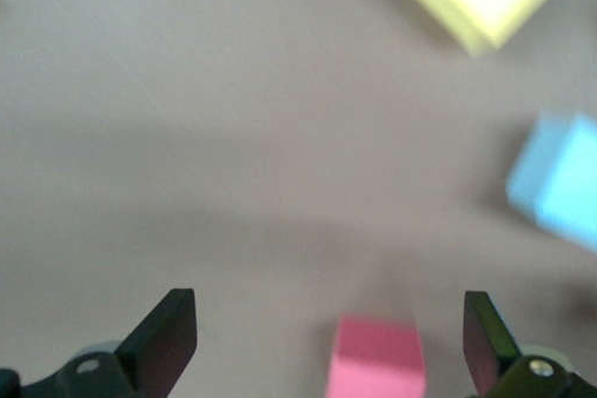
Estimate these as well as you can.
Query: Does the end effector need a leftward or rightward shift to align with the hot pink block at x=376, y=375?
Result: right
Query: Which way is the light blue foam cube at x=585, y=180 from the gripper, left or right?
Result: right
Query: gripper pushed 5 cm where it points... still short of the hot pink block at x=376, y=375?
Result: yes
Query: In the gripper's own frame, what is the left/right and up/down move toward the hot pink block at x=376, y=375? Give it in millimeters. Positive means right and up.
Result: [21, -92]
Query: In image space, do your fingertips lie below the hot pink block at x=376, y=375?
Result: no
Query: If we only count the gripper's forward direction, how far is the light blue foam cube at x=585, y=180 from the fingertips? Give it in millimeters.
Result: 117
